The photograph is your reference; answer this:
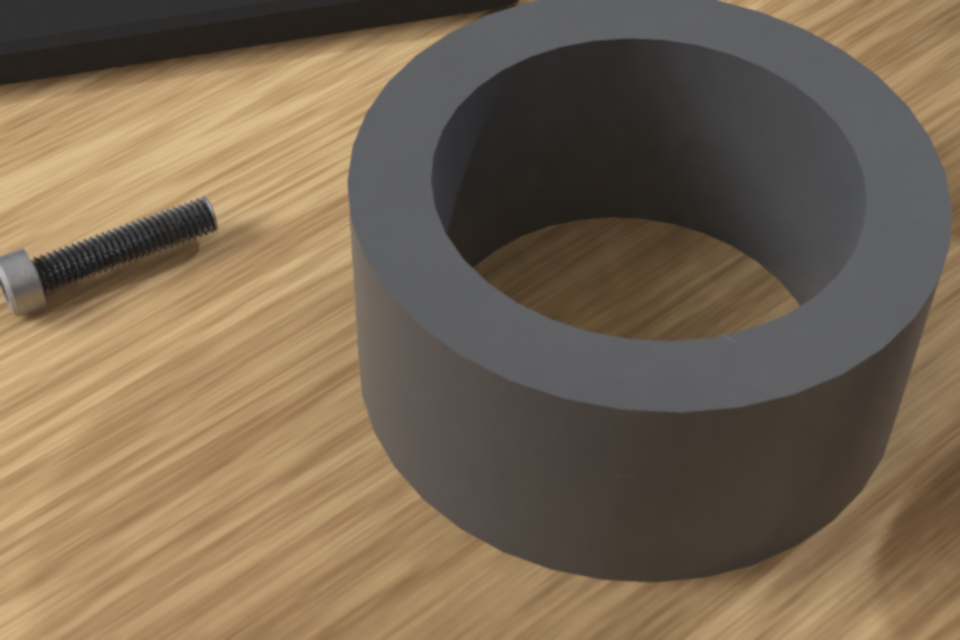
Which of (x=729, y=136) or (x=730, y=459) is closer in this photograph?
(x=730, y=459)

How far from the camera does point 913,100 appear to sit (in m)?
0.387

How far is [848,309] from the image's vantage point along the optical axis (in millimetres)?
280

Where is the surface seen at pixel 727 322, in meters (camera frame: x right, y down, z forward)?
(0.049, 0.001, 0.342)

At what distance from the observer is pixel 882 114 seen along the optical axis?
1.022ft

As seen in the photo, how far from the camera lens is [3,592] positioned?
29.8cm

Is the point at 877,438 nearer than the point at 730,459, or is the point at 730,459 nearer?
the point at 730,459

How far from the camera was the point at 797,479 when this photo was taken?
28.8 cm

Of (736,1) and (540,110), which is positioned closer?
(540,110)

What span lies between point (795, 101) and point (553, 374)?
8.4 centimetres

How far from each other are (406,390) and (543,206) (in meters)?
0.074

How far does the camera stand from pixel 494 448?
0.284 metres

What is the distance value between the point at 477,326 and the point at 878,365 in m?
0.065

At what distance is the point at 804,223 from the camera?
0.332 meters

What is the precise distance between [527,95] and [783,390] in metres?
0.089

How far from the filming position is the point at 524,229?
0.356 m

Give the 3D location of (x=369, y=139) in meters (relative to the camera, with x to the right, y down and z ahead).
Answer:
(-0.020, -0.032, 0.305)
